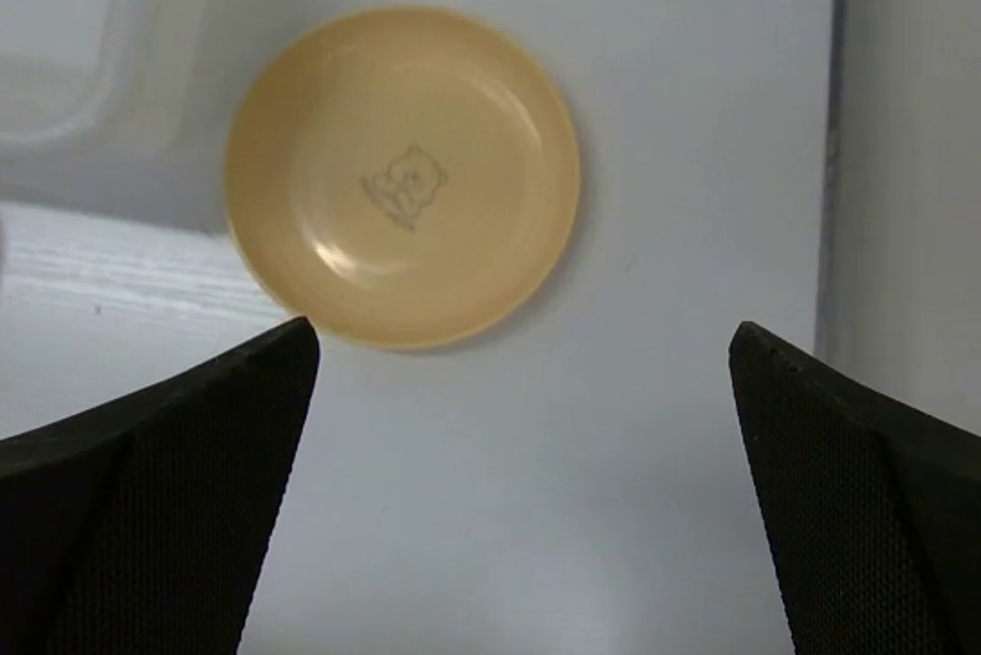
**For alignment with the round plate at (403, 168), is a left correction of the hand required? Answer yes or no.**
Yes.

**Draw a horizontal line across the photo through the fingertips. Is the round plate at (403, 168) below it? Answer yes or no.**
No.

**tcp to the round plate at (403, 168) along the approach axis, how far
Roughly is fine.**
9 inches.

